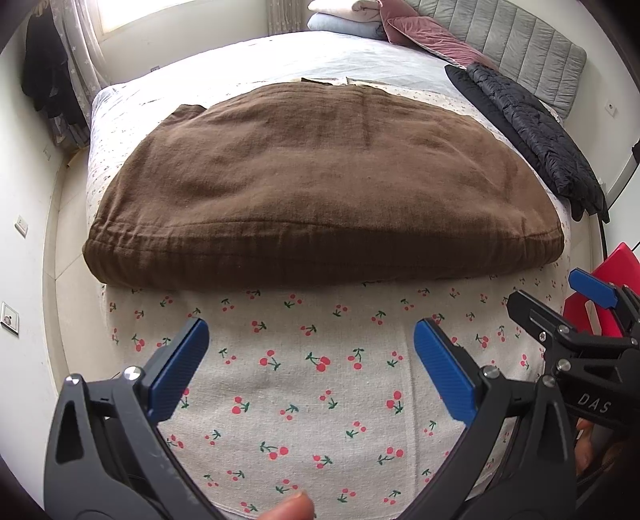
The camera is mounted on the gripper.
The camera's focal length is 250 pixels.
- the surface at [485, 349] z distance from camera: 16.9 cm
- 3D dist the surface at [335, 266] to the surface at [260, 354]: 8.6 cm
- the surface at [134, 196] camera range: 18.7 cm
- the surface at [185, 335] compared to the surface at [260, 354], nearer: The surface at [185, 335]
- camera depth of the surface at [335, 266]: 16.7 cm
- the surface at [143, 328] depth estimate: 17.1 cm
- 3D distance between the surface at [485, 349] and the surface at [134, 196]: 36.0 cm
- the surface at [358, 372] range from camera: 16.4 cm
